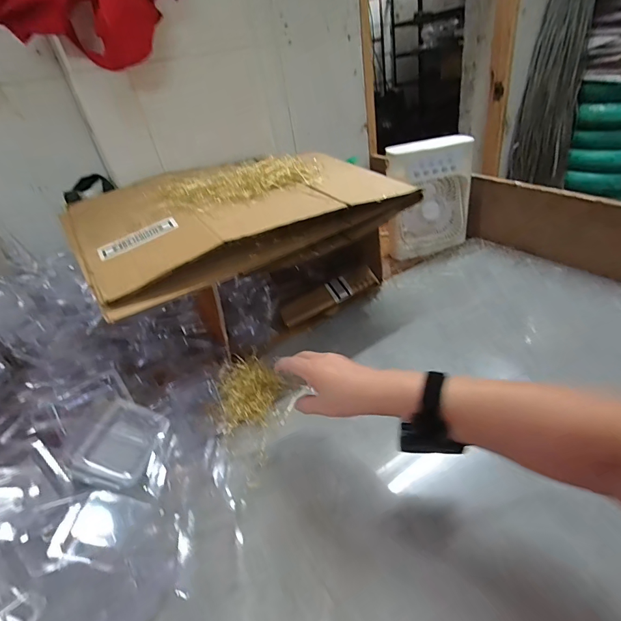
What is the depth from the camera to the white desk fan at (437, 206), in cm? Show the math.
Edges: (429, 139), (429, 256)
Actual size across the view ≈ 28.4 cm
Size in pixels = 256 - 139 = 117 px
Focal length ≈ 380 px
Depth = focal length × actual size / size in pixels = 380 × 28.4 / 117 = 92.2 cm
